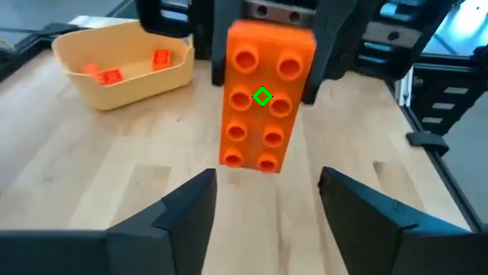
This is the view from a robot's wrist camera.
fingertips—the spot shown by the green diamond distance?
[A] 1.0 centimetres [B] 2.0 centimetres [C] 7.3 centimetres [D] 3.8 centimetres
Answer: D
